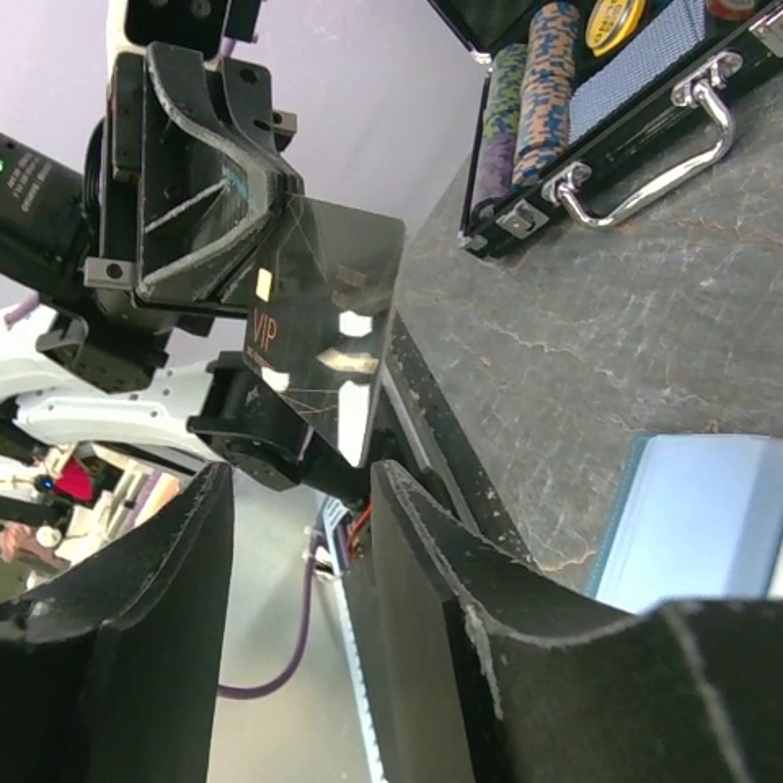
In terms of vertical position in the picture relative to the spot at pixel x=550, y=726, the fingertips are further up.
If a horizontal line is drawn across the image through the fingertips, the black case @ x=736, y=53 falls above it.
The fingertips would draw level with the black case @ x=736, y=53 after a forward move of 27.0 cm.
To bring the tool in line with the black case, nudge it right.
